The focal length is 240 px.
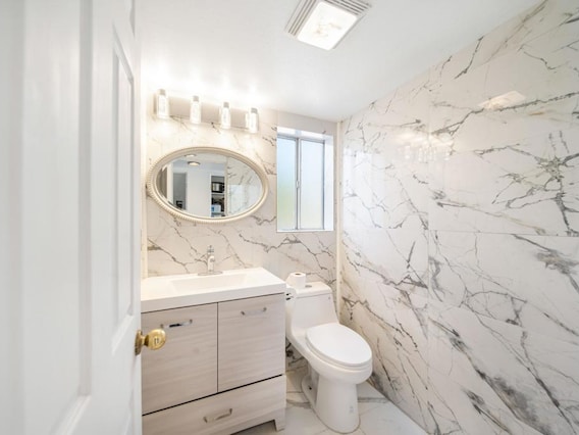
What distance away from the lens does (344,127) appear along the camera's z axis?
2236 mm

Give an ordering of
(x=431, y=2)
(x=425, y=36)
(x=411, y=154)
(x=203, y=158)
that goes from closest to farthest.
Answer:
(x=431, y=2) → (x=425, y=36) → (x=411, y=154) → (x=203, y=158)

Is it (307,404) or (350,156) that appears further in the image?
(350,156)

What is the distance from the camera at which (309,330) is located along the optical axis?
1.74 meters

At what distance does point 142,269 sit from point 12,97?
5.15ft

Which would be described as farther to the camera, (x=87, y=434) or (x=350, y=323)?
(x=350, y=323)

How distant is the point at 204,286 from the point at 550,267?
1.85 metres

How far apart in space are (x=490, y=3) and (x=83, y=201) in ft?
5.35

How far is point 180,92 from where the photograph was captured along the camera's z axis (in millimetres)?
1769

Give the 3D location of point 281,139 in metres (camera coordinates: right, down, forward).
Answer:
(-0.06, -0.73, 2.27)

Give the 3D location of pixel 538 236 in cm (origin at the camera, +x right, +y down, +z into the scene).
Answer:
(108, 8, 101)

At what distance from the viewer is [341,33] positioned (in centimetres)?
117

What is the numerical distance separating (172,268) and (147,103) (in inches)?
44.6

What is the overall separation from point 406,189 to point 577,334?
1.00m

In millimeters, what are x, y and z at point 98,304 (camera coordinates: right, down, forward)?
(-349, 160, 452)

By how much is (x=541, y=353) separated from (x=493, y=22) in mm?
1504

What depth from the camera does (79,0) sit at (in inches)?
15.4

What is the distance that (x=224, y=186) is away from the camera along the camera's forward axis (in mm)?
1901

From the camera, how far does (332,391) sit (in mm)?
1528

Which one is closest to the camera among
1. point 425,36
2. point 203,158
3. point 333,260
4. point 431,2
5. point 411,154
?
point 431,2

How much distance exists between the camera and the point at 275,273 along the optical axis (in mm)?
2039

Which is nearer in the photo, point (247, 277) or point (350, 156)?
point (247, 277)

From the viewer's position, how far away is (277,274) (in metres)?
2.04
